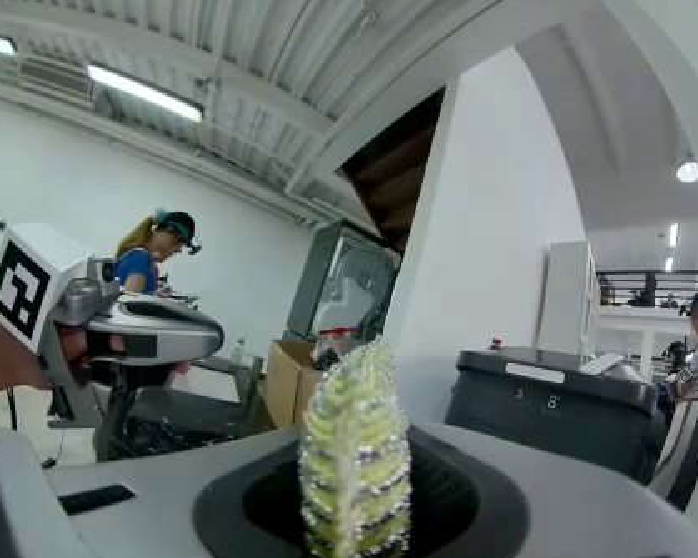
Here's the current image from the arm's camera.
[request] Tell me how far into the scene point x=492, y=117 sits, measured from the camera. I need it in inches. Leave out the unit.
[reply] 48.9
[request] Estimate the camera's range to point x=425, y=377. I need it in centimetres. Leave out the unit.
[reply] 85.6
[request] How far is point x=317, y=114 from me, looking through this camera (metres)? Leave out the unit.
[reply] 2.013
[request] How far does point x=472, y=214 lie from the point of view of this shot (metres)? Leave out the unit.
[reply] 1.037
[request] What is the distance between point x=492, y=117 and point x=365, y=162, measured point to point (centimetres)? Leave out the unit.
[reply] 126.7
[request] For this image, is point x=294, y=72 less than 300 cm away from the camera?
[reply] yes
